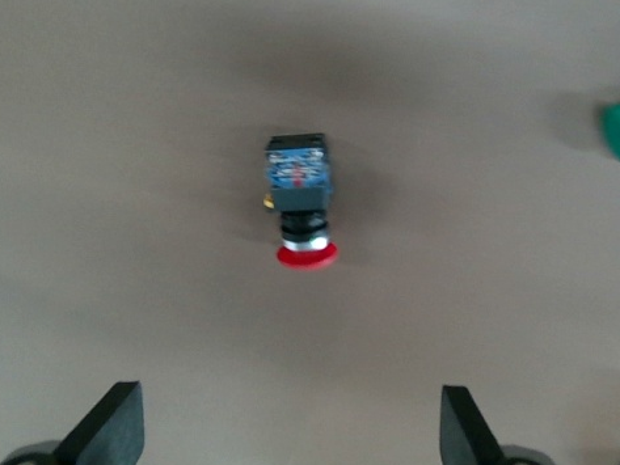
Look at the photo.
Q1. What is the depth value of the spot at (x=206, y=413)? (Unit: cm) Leave out the unit.
A1. 42.3

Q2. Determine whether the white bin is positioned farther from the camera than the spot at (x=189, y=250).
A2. No white bin in this image.

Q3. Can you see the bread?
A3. No.

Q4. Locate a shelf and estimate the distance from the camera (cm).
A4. Not visible.

Q5. Quick check: how far is the spot at (x=380, y=118) from the button seen at (x=300, y=203)? (Unit: cm) Leave out the unit.
A5. 6.9

